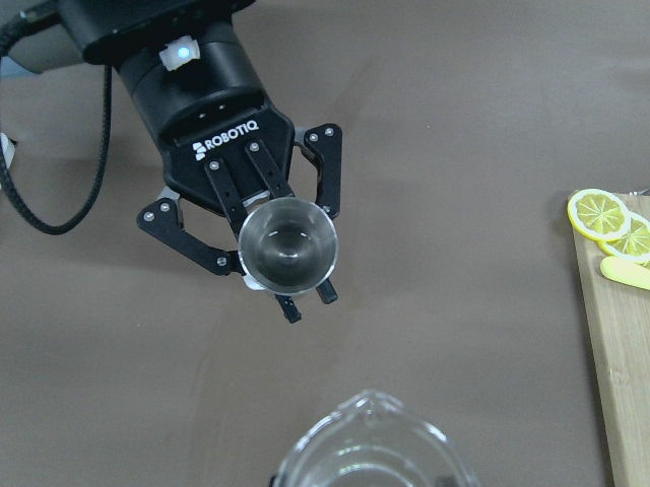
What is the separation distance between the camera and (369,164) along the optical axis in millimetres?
488

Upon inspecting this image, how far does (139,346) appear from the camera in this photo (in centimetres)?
40.0

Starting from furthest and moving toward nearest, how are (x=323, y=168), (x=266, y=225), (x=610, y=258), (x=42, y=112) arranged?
(x=42, y=112) → (x=610, y=258) → (x=323, y=168) → (x=266, y=225)

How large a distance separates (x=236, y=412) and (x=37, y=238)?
0.243 meters

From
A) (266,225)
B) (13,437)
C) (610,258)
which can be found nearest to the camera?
(266,225)

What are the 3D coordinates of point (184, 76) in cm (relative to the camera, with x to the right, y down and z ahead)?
(-7.4, -8.6, 24.5)

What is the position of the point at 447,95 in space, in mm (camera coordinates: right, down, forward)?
(137, -165, 531)

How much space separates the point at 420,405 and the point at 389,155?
249 mm

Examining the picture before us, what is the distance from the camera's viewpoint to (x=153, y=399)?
384 mm

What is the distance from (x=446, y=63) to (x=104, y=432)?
1.681 feet

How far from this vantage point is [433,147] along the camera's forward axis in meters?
0.501

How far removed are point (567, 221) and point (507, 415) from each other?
0.678 ft

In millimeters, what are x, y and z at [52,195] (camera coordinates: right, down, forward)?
(-262, -45, 449)

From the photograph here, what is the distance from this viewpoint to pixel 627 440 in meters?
0.381

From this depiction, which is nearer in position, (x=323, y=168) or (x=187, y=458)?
(x=323, y=168)

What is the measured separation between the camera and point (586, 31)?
0.587 metres

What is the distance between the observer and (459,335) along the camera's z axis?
1.386 feet

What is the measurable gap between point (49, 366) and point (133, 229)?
0.136m

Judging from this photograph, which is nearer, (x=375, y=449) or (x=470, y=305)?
(x=375, y=449)

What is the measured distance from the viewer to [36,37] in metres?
0.293

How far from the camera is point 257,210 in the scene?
0.744 ft

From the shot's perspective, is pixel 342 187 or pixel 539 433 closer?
pixel 539 433

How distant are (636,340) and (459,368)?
0.160m
